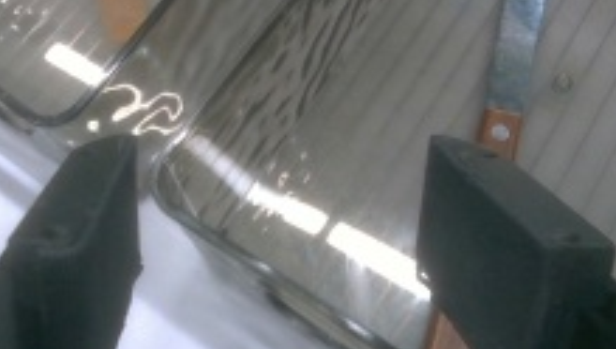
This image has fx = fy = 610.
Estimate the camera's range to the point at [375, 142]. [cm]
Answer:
23.3 centimetres from the camera.
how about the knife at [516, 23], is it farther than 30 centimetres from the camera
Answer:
no
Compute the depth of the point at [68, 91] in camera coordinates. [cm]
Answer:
24.3 centimetres from the camera.
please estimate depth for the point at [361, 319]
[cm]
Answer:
Estimated at 21.3 centimetres.
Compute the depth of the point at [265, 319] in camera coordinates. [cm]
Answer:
About 21.2 centimetres.
